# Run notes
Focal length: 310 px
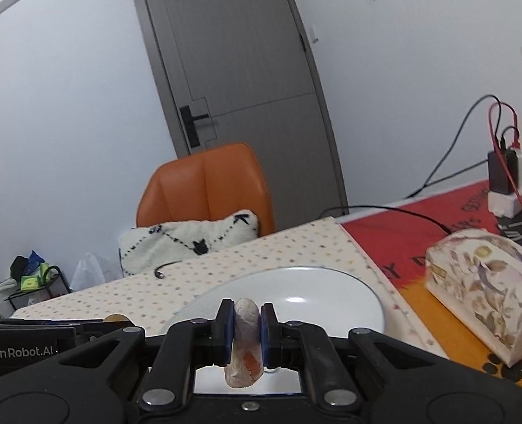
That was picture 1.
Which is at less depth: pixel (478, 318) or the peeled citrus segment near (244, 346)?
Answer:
The closer one is the peeled citrus segment near (244, 346).
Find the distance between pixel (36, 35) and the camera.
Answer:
Somewhere near 135.5 cm.
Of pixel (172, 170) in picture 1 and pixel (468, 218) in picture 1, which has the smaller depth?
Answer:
The nearer one is pixel (468, 218) in picture 1.
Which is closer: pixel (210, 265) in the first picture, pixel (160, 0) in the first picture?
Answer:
Pixel (210, 265) in the first picture, by the look of it.
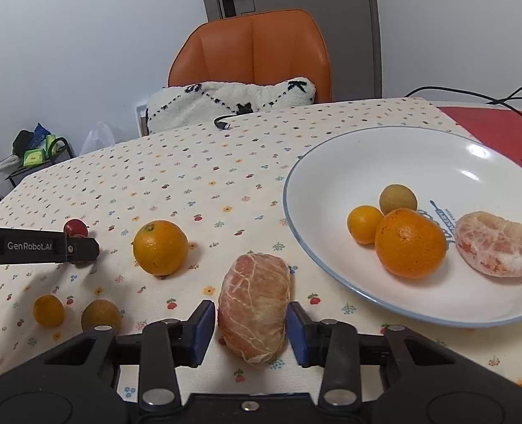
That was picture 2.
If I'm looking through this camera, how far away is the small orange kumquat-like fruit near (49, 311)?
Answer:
The camera is 17.5 cm from the small orange kumquat-like fruit near (49, 311).
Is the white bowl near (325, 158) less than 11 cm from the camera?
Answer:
No
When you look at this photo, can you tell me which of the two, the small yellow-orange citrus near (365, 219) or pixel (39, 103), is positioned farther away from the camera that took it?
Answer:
Pixel (39, 103) is deeper.
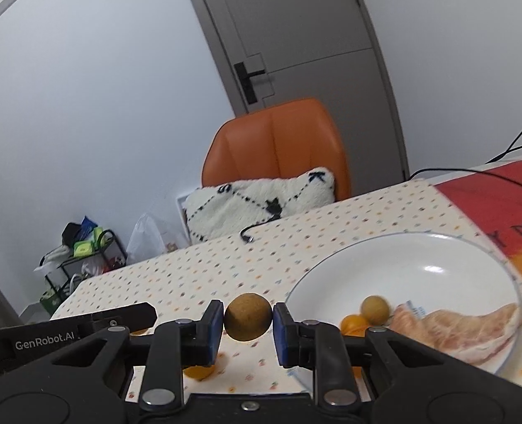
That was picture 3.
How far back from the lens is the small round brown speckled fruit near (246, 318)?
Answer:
The depth is 12.5 cm.
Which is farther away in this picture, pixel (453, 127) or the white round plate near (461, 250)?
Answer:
Pixel (453, 127) is farther.
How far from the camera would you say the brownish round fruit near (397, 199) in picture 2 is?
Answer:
Its depth is about 20.1 cm.
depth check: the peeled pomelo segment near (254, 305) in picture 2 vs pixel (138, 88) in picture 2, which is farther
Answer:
Pixel (138, 88) in picture 2 is more distant.
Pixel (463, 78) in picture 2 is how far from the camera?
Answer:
Roughly 88.0 cm.
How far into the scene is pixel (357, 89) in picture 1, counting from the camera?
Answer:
Roughly 129.5 cm.
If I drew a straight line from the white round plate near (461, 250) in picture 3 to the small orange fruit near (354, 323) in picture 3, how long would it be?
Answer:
Best guess: 13.5 cm.
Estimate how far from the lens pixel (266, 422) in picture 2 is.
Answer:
It's roughly 4.8 cm from the lens.
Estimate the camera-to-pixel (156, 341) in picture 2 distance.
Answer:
Maybe 7.8 cm.
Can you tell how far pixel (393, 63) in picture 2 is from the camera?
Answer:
It's roughly 138.9 cm from the lens.
